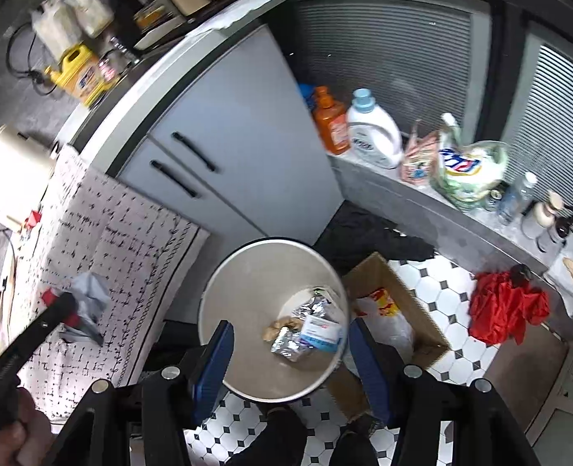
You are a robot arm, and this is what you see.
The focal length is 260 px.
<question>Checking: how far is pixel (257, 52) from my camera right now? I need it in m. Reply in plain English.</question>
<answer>Pixel (257, 52) sits about 0.420 meters away.</answer>
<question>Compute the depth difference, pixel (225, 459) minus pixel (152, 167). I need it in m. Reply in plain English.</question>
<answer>Pixel (225, 459) sits 0.449 meters further back.</answer>
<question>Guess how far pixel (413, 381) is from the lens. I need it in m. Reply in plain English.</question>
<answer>About 0.062 meters from the camera.</answer>
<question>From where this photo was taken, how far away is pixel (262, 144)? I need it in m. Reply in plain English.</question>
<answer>Maybe 0.562 meters.</answer>
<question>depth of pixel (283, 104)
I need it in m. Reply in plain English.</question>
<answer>The camera is 0.547 meters from pixel (283, 104).</answer>
